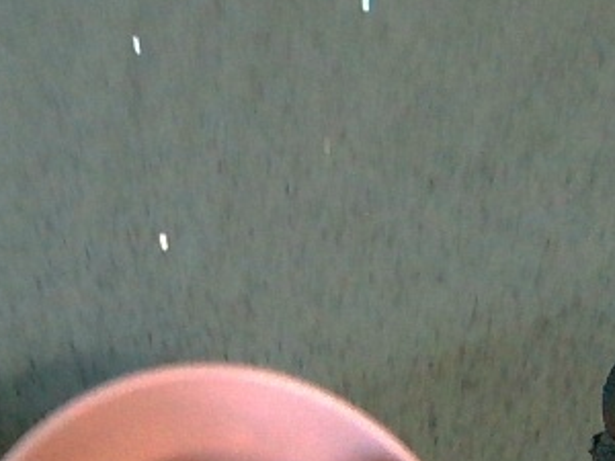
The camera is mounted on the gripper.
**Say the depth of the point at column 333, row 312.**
Maybe 30.5 centimetres.

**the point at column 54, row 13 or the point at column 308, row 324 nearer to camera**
The point at column 308, row 324 is nearer.

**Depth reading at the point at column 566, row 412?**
That's 30.9 centimetres.

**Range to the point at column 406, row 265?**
Its depth is about 32.7 centimetres.

